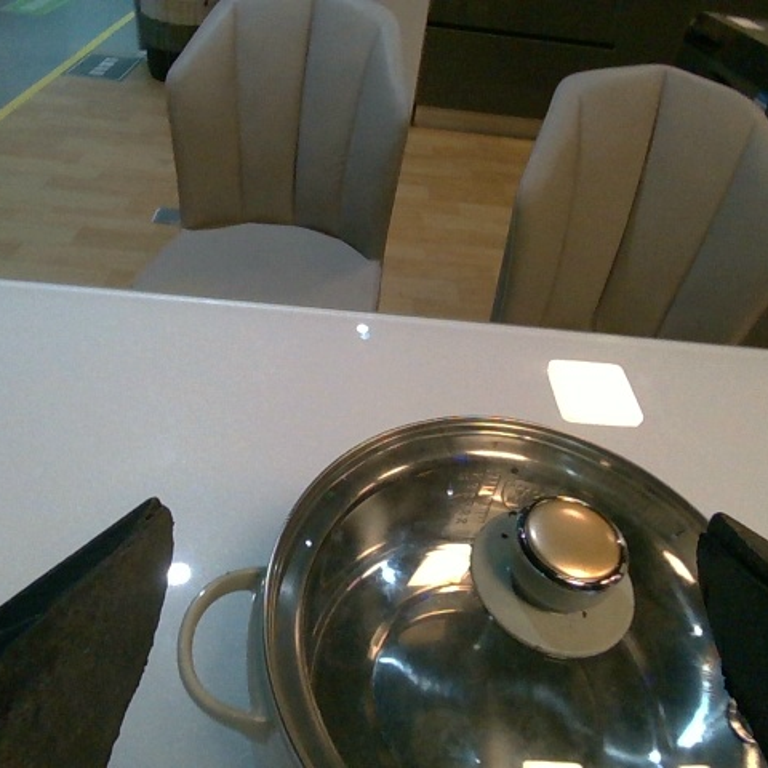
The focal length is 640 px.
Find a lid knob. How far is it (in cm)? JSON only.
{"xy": [573, 556], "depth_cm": 24.4}
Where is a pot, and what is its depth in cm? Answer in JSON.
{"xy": [477, 592], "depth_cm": 25.8}
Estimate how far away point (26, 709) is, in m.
0.07
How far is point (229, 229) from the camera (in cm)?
140.7
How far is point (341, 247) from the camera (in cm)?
139.5
